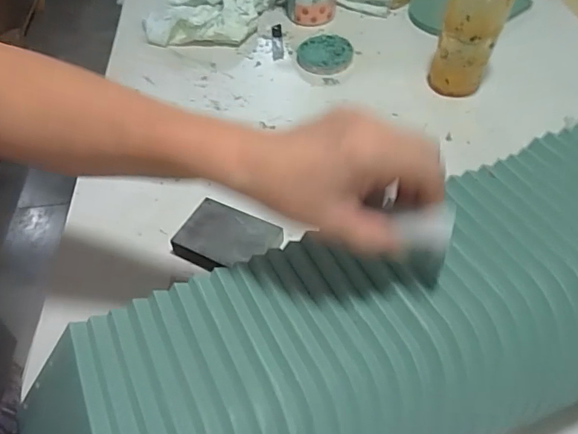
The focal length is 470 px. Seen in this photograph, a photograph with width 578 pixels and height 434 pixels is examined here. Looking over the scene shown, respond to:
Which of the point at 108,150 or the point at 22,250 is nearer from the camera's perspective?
the point at 108,150

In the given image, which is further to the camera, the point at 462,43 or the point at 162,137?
the point at 462,43

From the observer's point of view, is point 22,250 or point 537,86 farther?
point 22,250

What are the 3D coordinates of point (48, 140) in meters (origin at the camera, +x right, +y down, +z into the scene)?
(-0.161, -0.051, 0.303)

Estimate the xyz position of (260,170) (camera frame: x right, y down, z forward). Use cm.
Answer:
(-1.8, -2.8, 28.5)

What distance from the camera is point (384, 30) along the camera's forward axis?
79.6cm

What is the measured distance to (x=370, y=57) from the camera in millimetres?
732

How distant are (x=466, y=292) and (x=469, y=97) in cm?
40.3

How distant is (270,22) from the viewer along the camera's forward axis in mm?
793

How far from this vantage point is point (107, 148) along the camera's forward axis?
30.1 cm

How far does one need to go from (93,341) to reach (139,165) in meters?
0.128

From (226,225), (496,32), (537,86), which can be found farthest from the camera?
(537,86)

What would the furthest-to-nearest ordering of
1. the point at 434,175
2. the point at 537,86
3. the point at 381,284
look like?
the point at 537,86 > the point at 381,284 > the point at 434,175

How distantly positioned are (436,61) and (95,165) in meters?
0.484

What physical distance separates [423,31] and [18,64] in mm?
651

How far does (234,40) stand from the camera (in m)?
0.738

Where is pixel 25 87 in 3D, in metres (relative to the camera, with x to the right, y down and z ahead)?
(-0.174, -0.085, 0.298)

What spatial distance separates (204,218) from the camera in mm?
509

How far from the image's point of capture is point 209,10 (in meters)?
0.755

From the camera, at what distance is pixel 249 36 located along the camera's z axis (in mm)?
761

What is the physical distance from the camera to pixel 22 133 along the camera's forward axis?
0.992 ft

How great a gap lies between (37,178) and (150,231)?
159.4 cm

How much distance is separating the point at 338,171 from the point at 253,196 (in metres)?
0.058
